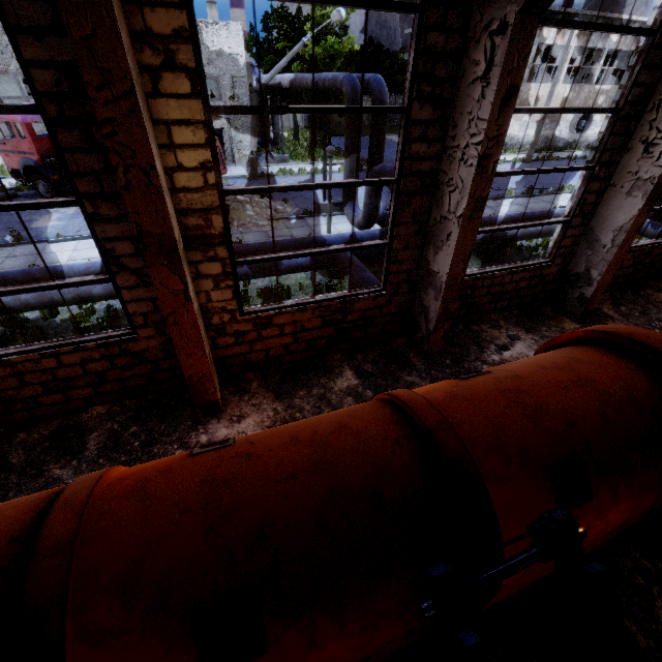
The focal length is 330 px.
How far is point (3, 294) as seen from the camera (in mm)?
4406

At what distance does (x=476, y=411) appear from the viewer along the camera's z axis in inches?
128

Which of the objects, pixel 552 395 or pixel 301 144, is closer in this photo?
pixel 552 395

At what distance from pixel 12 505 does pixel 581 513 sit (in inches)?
191

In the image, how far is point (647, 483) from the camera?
10.8 ft

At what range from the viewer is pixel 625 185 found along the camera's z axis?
6.82 m

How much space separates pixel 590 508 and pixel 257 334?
16.8 ft

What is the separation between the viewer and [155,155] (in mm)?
3617

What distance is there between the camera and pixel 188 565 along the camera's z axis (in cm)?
222

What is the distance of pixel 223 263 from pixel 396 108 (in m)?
3.41

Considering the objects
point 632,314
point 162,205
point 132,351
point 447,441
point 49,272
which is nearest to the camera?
point 447,441

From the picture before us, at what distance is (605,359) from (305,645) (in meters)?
4.24

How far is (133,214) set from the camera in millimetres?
3678

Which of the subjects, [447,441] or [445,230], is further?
[445,230]

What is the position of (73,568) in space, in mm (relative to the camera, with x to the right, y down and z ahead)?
(-1656, 1530, 2133)

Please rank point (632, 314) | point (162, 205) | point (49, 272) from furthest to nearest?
point (632, 314)
point (49, 272)
point (162, 205)

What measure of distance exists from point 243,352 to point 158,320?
1577mm

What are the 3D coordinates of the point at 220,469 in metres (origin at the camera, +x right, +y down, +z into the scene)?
(-0.92, 1.15, 2.75)

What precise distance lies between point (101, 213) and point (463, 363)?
6760 millimetres

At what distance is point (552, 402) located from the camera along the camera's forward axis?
337 cm

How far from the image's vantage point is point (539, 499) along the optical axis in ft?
9.45

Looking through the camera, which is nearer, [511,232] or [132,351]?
[132,351]

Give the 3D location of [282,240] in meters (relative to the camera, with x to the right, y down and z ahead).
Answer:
(-1.45, -2.72, 9.95)
